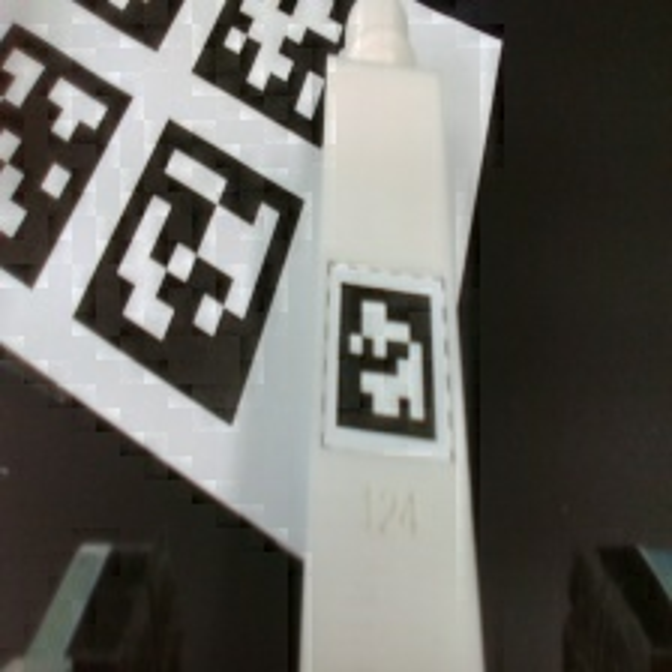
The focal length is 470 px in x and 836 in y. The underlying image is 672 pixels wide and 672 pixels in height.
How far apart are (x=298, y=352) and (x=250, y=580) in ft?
0.120

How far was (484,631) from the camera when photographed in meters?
0.111

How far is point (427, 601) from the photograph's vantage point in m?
0.082

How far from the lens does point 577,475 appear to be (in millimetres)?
125

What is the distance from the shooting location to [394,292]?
102 millimetres

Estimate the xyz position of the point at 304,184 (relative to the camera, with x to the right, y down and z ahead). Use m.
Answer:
(-0.012, -0.026, 0.150)

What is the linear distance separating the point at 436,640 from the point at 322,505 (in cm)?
2.3

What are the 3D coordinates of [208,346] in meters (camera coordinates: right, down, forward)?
(-0.036, 0.002, 0.129)

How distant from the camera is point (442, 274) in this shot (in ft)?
0.345

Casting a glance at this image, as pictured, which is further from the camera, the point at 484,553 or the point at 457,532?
the point at 484,553

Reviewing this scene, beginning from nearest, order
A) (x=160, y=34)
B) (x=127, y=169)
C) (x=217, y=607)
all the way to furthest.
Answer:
1. (x=217, y=607)
2. (x=127, y=169)
3. (x=160, y=34)

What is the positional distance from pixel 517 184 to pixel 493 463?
0.195ft

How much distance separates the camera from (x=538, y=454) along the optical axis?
4.97 inches

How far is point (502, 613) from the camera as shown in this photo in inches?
4.43

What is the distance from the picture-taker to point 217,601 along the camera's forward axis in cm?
10.9

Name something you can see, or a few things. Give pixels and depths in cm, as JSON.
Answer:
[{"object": "marker board", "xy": [151, 211], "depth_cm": 14.2}]

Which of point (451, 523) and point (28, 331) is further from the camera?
point (28, 331)

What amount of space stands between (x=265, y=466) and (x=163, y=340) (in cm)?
3.5
